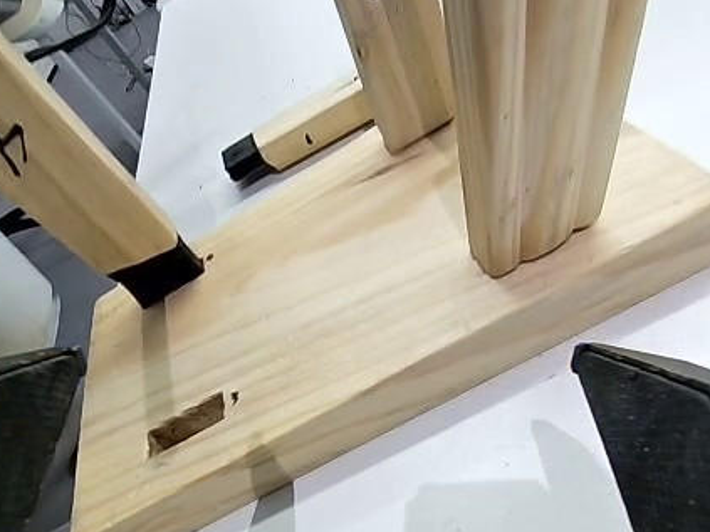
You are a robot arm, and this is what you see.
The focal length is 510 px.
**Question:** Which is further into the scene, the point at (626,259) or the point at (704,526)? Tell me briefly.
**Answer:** My answer is the point at (626,259).

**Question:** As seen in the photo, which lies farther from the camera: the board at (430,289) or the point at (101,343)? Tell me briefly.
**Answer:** The point at (101,343) is more distant.

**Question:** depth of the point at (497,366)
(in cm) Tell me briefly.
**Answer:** 17.0 centimeters or so.

